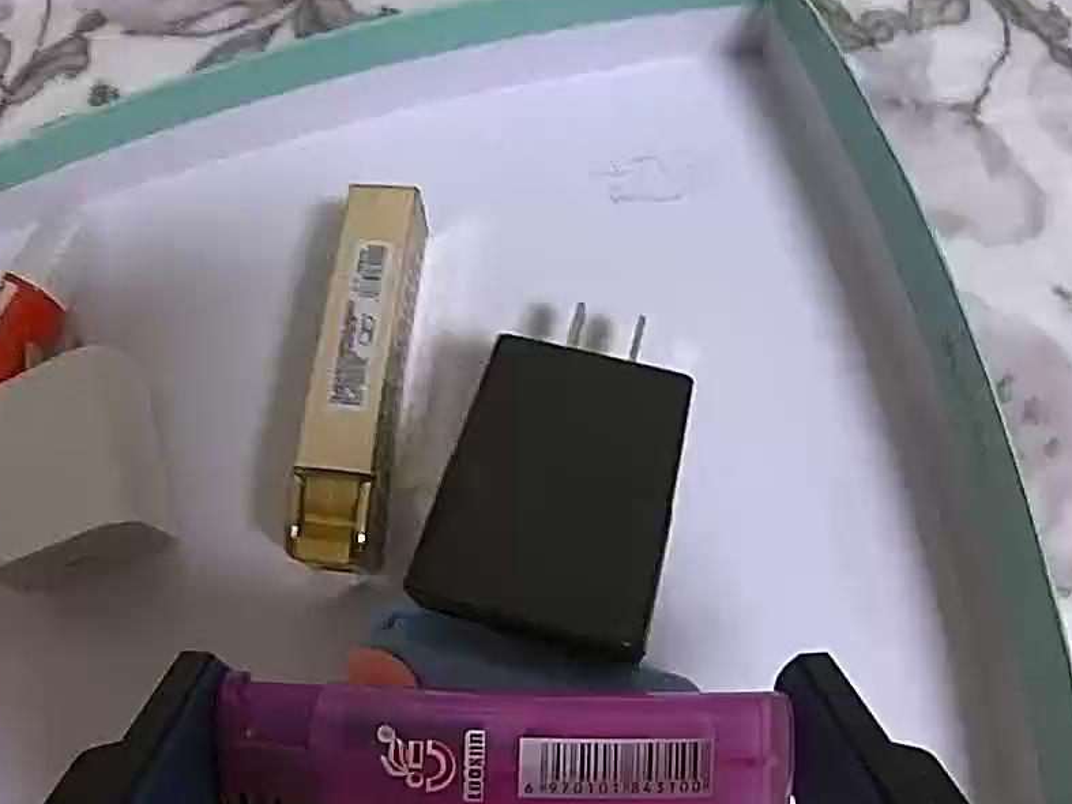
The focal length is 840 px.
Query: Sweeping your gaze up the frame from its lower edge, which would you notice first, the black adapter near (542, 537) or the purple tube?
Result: the purple tube
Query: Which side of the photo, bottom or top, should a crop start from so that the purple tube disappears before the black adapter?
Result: bottom
